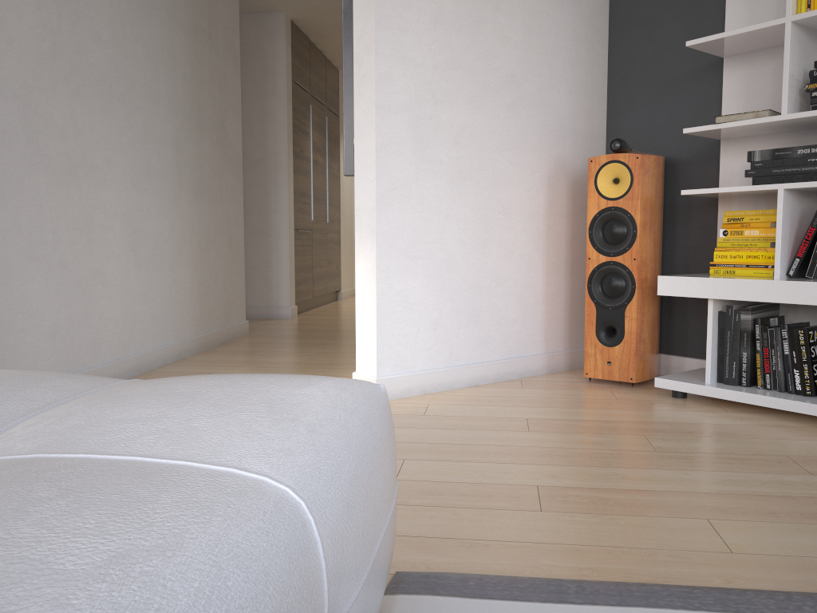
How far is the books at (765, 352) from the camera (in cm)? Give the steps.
Endpoints: (768, 316), (768, 389)
Real span ≈ 28.5 cm
Span in the image = 389 − 316 = 73 px
Focal length ≈ 710 px
Depth = focal length × real span ÷ span in the image = 710 × 28.5 ÷ 73 = 277.2 cm
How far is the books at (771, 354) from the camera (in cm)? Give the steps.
Endpoints: (772, 317), (773, 390)
Real span ≈ 28.0 cm
Span in the image = √((773 − 772)² + (390 − 317)²) = 73 px
Depth = focal length × real span ÷ span in the image = 710 × 28.0 ÷ 73 = 272.3 cm
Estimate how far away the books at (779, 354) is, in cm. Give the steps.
Endpoints: (776, 326), (780, 392)
Real span ≈ 24.8 cm
Span in the image = √((780 − 776)² + (392 − 326)²) = 66 px
Depth = focal length × real span ÷ span in the image = 710 × 24.8 ÷ 66 = 266.8 cm
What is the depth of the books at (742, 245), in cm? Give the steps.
Endpoints: (716, 245), (775, 244)
Real span ≈ 23.8 cm
Span in the image = √((775 − 716)² + (245 − 244)²) = 59 px
Depth = focal length × real span ÷ span in the image = 710 × 23.8 ÷ 59 = 286.4 cm
